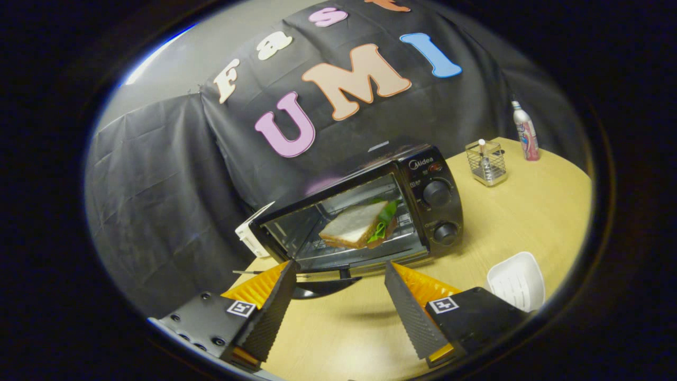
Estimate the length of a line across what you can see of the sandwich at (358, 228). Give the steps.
Real size ≈ 12.7 cm
Endpoints: (323, 239), (394, 217)
Apparent size = √((394 - 323)² + (239 - 217)²) = 74 px
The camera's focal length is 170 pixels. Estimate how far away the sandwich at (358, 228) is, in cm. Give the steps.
Distance = focal length · real size / apparent size = 170 · 12.7 / 74 = 29.2 cm
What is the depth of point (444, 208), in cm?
19.7
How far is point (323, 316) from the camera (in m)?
0.228
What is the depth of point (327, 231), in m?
0.295
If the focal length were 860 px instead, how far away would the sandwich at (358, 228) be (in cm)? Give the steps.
Distance = focal length · real size / apparent size = 860 · 12.7 / 74 = 147.6 cm
